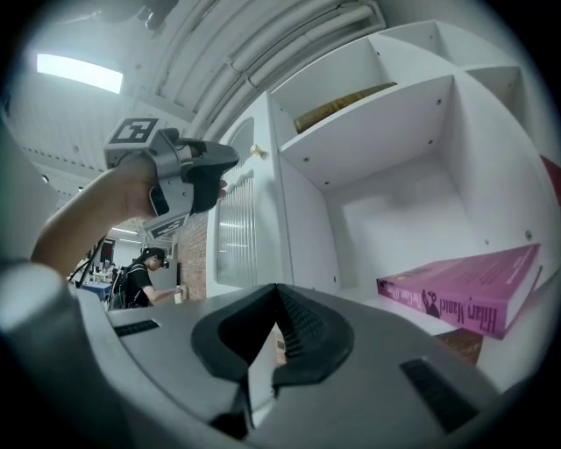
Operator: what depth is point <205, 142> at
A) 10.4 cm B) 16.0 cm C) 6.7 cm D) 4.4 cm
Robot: B) 16.0 cm
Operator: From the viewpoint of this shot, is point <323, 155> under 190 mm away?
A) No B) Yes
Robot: A) No
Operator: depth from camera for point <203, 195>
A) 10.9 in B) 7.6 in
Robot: B) 7.6 in
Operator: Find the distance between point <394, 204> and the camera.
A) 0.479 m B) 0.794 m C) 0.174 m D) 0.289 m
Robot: D) 0.289 m
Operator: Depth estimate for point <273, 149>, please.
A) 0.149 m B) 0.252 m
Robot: B) 0.252 m
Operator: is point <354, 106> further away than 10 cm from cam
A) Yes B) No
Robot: A) Yes
